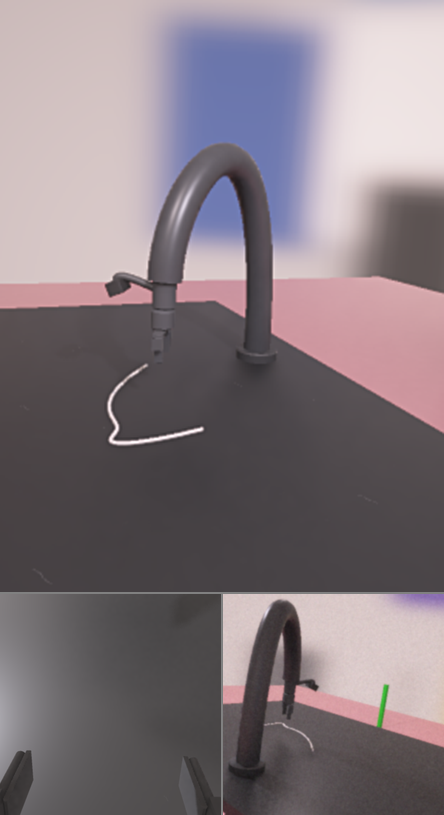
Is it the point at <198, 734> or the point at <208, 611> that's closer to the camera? the point at <208, 611>
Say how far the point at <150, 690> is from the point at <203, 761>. 6.1 centimeters
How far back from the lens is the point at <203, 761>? 20.4 centimeters
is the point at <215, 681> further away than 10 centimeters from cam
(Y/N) Y
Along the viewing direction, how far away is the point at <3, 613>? 17.1 centimeters
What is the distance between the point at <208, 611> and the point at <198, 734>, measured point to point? 7.4 centimeters
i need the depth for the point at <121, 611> 16.9 centimeters
